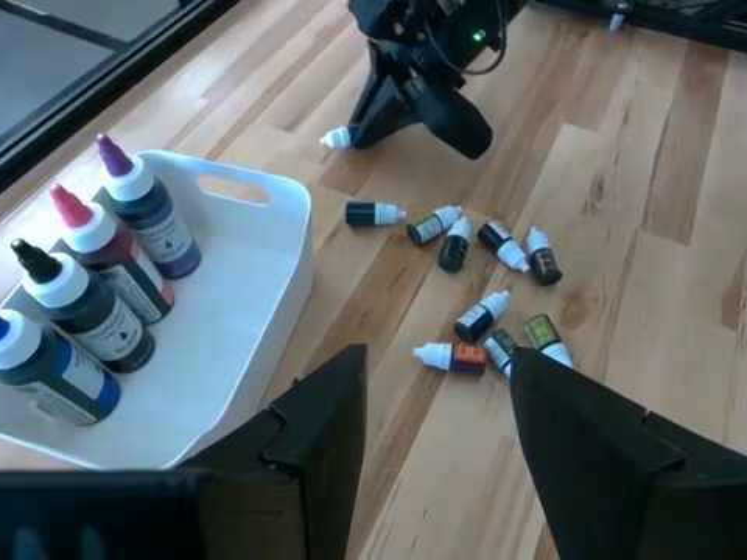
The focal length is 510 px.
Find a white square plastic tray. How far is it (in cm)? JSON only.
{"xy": [192, 394], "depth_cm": 33.1}
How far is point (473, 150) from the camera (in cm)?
38.5
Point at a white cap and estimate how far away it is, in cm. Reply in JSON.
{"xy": [434, 352], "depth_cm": 33.9}
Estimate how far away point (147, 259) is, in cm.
32.8
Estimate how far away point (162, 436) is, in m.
0.315
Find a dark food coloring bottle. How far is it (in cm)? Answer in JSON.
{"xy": [78, 301], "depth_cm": 27.4}
